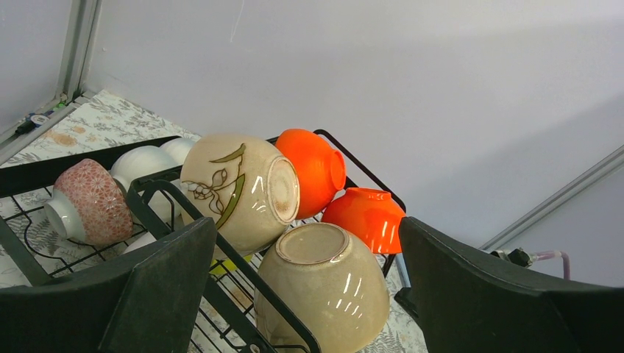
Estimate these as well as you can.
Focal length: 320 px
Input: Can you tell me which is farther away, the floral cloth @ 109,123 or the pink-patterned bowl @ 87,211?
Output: The floral cloth is further away.
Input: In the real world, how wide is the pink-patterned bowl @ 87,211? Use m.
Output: Around 0.091 meters, I'd say.
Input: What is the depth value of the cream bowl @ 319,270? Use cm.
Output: Approximately 22.2 centimeters.
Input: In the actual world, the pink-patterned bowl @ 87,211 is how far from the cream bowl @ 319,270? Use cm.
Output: Around 29.3 centimeters.
